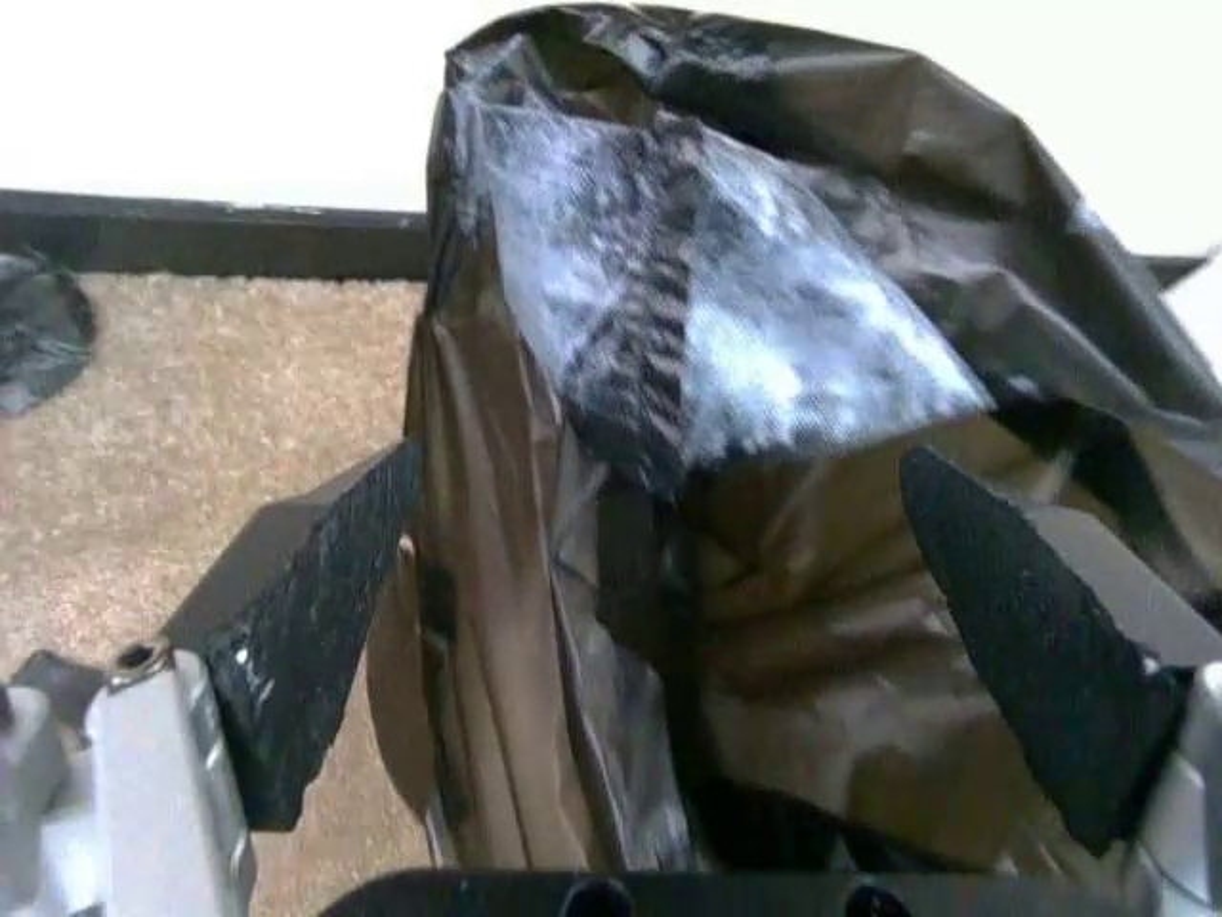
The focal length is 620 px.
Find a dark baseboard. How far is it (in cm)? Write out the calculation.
Pixel: (210, 234)
Edges: (212, 274), (215, 205)
Size in the image = √((215 − 212)² + (274 − 205)²) = 69 px
Real size ≈ 4.2 cm
Distance from the camera = focal length × real size / size in the image = 620 × 4.2 / 69 = 37.7 cm
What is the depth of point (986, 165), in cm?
16.4
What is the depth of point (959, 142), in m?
0.164
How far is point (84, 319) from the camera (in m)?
0.375
